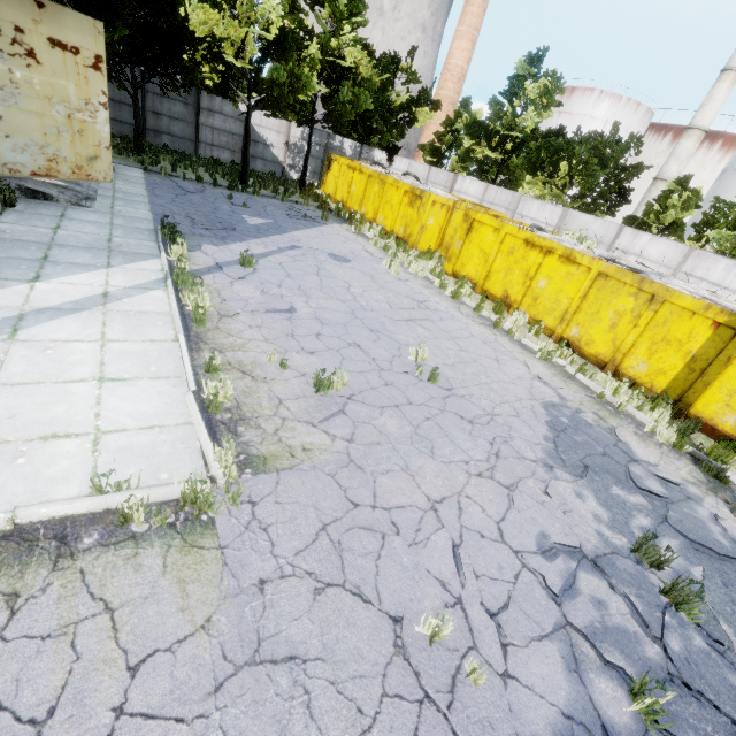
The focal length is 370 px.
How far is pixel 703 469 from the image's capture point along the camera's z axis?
23.3 feet

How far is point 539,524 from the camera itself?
4711 millimetres

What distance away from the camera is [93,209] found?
33.2 ft

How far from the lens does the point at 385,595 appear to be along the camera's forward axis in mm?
3396

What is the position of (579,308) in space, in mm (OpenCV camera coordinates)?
(6245, -1753, 10891)

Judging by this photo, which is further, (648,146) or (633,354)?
(648,146)

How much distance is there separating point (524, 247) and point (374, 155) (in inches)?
865

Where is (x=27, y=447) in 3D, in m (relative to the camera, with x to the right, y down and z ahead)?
(-3.42, 0.80, 3.69)

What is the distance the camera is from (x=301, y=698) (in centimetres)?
265

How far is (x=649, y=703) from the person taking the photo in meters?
3.13

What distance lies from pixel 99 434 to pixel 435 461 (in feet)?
13.6

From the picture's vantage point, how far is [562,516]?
4910 mm

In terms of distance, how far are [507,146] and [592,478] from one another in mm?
25076

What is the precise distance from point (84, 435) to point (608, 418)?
926 centimetres

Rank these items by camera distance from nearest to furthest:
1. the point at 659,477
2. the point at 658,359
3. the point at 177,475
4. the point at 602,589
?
the point at 177,475, the point at 602,589, the point at 659,477, the point at 658,359

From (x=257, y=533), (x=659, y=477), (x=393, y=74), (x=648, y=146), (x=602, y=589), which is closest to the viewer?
(x=257, y=533)

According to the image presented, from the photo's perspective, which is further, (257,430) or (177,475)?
(257,430)

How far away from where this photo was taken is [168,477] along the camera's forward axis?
12.6 feet

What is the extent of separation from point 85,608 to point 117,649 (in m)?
0.41

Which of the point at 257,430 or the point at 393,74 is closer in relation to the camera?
the point at 257,430

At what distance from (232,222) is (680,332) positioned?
13.7 metres

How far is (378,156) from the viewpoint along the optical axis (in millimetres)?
29641

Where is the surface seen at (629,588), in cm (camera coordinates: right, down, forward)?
(300, 253, 422)
